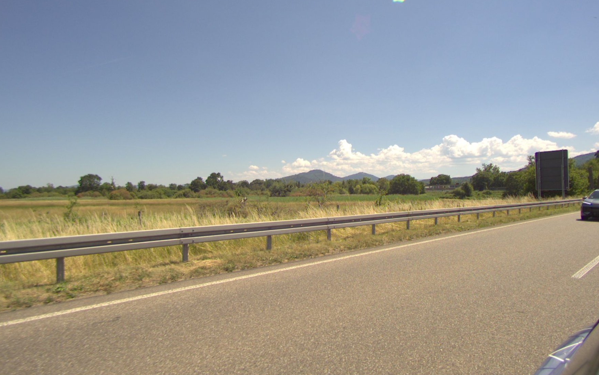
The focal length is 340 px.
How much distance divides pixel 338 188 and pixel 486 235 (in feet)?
50.2

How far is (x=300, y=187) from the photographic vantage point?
25.1 meters

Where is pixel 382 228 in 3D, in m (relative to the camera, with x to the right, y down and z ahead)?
(3.14, 1.51, 13.07)

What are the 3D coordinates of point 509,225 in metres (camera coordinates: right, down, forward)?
(8.44, 1.46, 14.00)

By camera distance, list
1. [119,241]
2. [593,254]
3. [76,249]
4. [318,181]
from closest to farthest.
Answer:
[76,249], [119,241], [593,254], [318,181]

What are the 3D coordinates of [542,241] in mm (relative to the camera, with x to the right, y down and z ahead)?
(6675, 1441, 9588)

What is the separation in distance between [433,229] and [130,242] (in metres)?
9.48

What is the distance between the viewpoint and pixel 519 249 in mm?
8461

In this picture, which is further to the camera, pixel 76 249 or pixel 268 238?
pixel 268 238

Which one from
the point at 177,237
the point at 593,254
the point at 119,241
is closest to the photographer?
the point at 119,241

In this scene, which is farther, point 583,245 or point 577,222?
point 577,222

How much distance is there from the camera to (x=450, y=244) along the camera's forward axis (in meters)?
9.16

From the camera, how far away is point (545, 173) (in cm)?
3287

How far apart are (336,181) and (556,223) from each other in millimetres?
14048

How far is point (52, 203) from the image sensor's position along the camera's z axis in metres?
67.9

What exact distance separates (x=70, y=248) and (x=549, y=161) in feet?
127

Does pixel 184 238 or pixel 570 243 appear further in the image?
pixel 570 243

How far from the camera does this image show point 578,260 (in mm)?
7250

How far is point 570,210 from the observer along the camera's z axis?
23.2 meters

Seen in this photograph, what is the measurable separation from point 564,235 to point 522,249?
3905 mm

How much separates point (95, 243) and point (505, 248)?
904 cm

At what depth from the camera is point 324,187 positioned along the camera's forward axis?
24.8 meters

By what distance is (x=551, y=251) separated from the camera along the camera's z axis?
8163 millimetres
